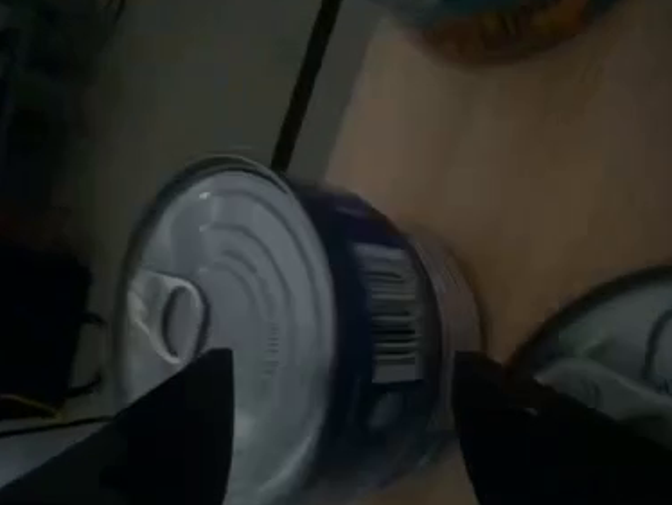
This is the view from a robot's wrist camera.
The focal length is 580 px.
Straight-line distance, gripper fingertips to the can at 274,272, in cm? A rough figure will do.
3 centimeters
